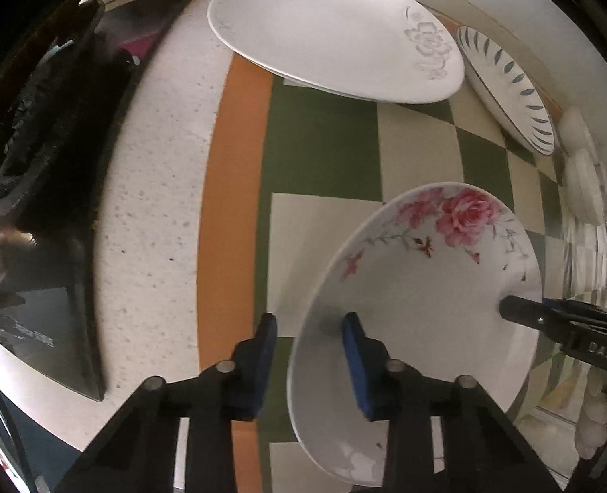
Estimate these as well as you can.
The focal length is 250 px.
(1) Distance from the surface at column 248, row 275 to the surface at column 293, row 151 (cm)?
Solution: about 7.8 cm
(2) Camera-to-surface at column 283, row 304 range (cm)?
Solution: about 13.7 cm
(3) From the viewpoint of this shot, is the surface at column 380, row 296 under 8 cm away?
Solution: no
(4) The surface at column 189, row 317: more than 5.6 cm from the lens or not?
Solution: yes
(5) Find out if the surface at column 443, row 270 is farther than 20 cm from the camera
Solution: no
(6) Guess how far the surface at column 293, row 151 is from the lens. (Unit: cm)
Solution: about 14.1 cm
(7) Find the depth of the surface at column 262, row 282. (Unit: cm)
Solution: about 13.6 cm
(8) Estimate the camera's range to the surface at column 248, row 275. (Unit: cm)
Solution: about 13.5 cm
